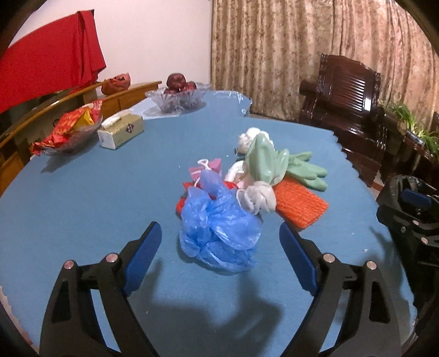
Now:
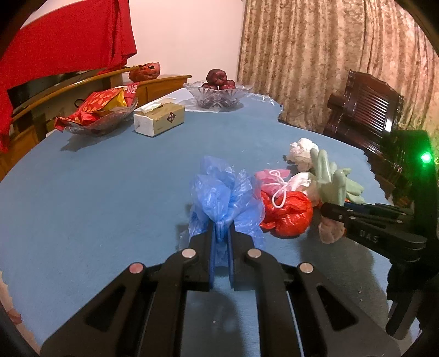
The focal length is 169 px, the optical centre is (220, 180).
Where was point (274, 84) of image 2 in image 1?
[247, 79]
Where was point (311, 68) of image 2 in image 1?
[282, 58]
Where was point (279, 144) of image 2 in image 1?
[233, 138]
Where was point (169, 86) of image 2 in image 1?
[140, 94]
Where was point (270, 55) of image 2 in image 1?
[240, 50]
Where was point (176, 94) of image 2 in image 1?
[144, 102]
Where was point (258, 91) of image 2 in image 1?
[233, 87]
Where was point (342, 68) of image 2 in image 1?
[314, 53]
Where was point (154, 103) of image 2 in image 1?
[114, 117]
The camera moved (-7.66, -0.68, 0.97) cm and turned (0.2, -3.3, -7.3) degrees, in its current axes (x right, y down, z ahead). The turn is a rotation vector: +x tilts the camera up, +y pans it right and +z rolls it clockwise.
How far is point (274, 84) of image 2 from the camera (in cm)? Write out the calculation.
In image 1: (247, 79)
Lens distortion: too large to triangulate
Depth ≈ 195.9 cm
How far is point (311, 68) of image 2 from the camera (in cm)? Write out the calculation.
In image 1: (282, 58)
Lens distortion: too large to triangulate
Depth ≈ 152.7 cm
